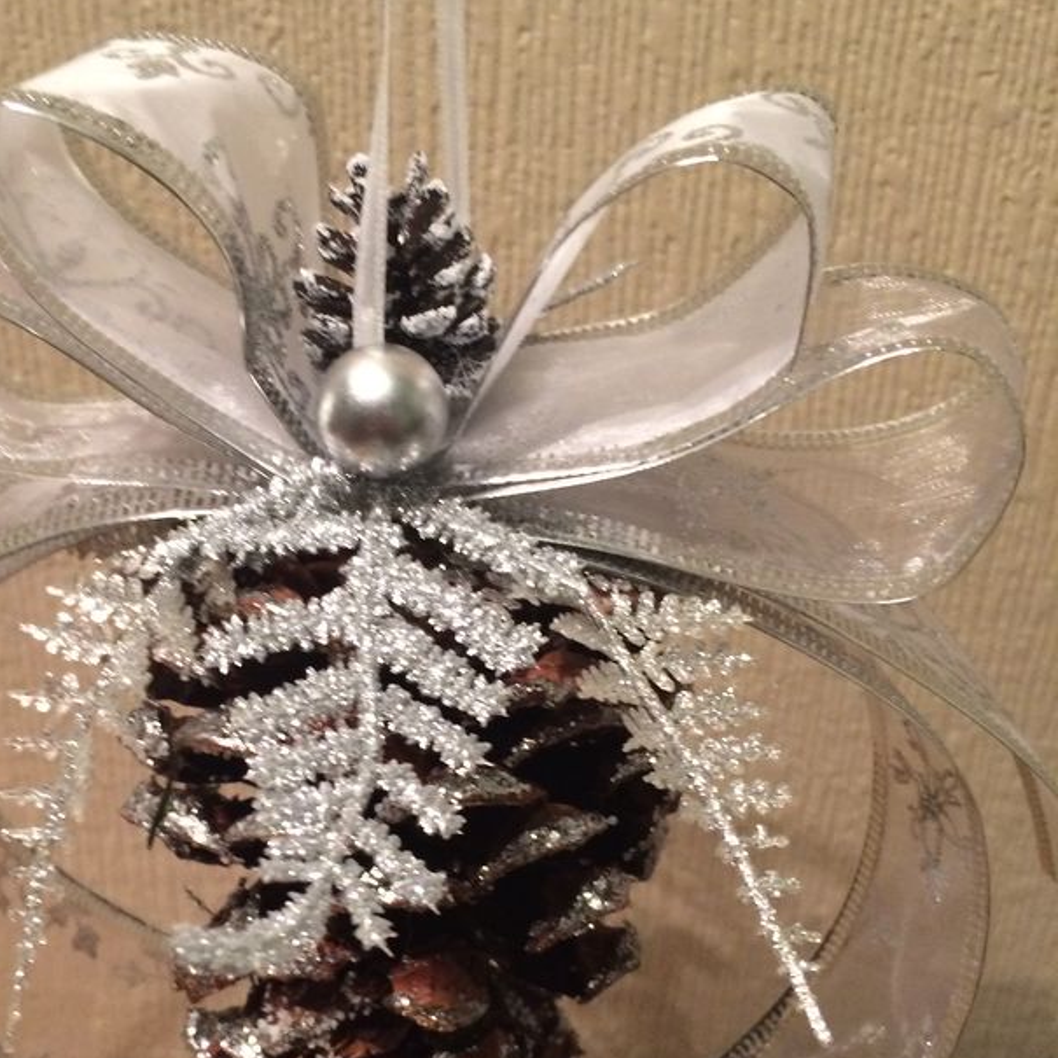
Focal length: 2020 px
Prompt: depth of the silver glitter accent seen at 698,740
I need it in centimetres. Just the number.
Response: 28

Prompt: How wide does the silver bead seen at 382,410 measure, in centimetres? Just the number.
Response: 2

